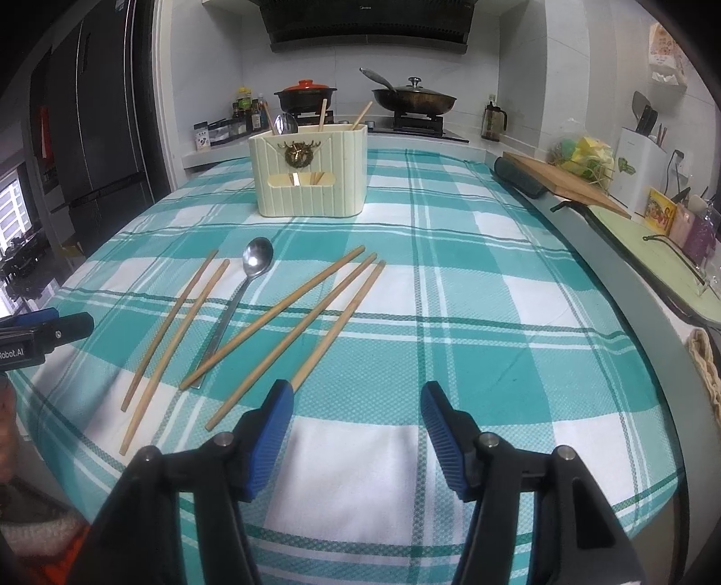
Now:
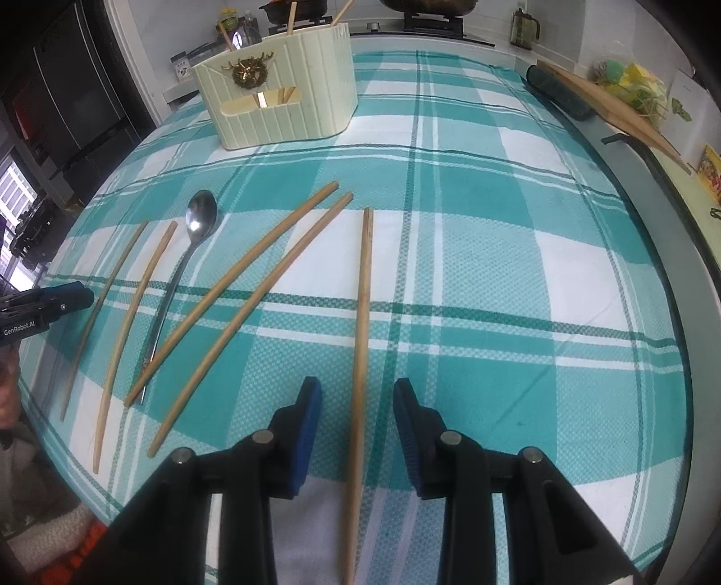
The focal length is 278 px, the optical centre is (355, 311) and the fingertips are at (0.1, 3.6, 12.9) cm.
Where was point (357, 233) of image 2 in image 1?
[383, 277]
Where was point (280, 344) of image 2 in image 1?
[339, 339]
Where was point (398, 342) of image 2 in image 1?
[423, 337]
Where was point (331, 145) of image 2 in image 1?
[353, 222]
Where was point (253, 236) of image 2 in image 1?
[304, 276]
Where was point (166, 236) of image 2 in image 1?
[220, 269]
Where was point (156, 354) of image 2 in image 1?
[219, 349]
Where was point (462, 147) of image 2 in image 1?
[447, 226]
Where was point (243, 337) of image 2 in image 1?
[307, 336]
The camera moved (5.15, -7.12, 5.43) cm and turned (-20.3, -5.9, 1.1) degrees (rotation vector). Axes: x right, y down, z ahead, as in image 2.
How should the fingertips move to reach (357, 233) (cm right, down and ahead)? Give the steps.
Same point in image 1: (383, 277)
Lens distortion: small
With the camera's turn undone = (383, 277) rotated by (20.3, 5.9, -1.1) degrees = (416, 165)
Parallax in y = 165 - 233 = -68 px
Pixels from centre = 165 - 311 = -146 px
Depth = (focal length * move down - pixels from centre * move ahead) / parallax = (278 * (-7.12) - (-146) * 5.43) / (-68) = (-1979.36 - (-792.78)) / (-68) = -1186.58 / (-68) = 17.4 cm
Right of the camera = (x - centre x) * depth / focal length = (357 - 355) * 17.4 / 278 = 0.1 cm
Down from the camera = (y - centre y) * depth / focal length = (233 - 311) * 17.4 / 278 = -4.9 cm
From the fingertips = (right, down, depth) - fingertips = (0.1, -4.9, 17.4) - (0.1, 3.6, 12.9) = (0.0, -8.5, 4.5) cm
Is that point where the fingertips would close? no
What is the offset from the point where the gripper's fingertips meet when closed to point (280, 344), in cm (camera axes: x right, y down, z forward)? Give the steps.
Same point in image 1: (339, 339)
Lens distortion: small
With the camera's turn undone = (339, 339) rotated by (20.3, 5.9, -1.1) degrees = (367, 239)
Parallax in y = 239 - 344 = -105 px
Pixels from centre = 239 - 311 = -72 px
Depth = (focal length * move down - pixels from centre * move ahead) / parallax = (278 * (-7.12) - (-72) * 5.43) / (-105) = (-1979.36 - (-390.96)) / (-105) = -1588.4 / (-105) = 15.1 cm
Right of the camera = (x - centre x) * depth / focal length = (280 - 355) * 15.1 / 278 = -4.1 cm
Down from the camera = (y - centre y) * depth / focal length = (344 - 311) * 15.1 / 278 = 1.8 cm
From the fingertips = (right, down, depth) - fingertips = (-4.1, 1.8, 15.1) - (0.1, 3.6, 12.9) = (-4.2, -1.8, 2.2) cm
Is that point where the fingertips would close? no
